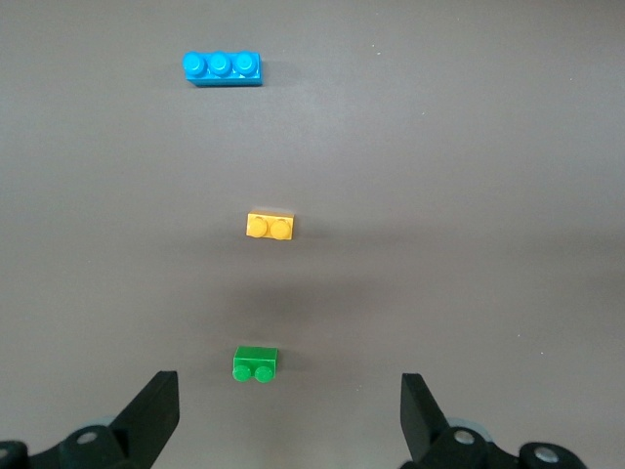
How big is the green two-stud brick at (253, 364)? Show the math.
Real span ≈ 6.3 cm
Opposite edges: (234, 363), (277, 366)
Span in pixels = √((277 - 234)² + (366 - 363)²) = 43 px
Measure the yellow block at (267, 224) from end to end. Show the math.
Real span ≈ 6.2 cm
Opposite edges: (247, 223), (292, 227)
Span in pixels = √((292 - 247)² + (227 - 223)²) = 45 px
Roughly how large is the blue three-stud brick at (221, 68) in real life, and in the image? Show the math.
Real span ≈ 9.4 cm
Opposite edges: (185, 69), (261, 67)
Span in pixels = √((261 - 185)² + (69 - 67)²) = 76 px
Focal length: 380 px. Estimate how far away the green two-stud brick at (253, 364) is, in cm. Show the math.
Distance = focal length · real span / span in pixels = 380 · 6.3 / 43 = 55.7 cm
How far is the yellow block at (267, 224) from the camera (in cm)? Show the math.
Distance = focal length · real span / span in pixels = 380 · 6.2 / 45 = 52.4 cm
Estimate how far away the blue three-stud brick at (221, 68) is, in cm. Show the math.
Distance = focal length · real span / span in pixels = 380 · 9.4 / 76 = 47.0 cm
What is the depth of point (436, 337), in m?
0.603
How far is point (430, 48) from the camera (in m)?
0.513
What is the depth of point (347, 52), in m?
0.511
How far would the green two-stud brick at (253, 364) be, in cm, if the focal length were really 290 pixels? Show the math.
Distance = focal length · real span / span in pixels = 290 · 6.3 / 43 = 42.5 cm
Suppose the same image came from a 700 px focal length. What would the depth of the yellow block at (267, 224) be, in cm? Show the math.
Distance = focal length · real span / span in pixels = 700 · 6.2 / 45 = 96.4 cm
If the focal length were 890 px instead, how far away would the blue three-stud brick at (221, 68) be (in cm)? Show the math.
Distance = focal length · real span / span in pixels = 890 · 9.4 / 76 = 110.1 cm
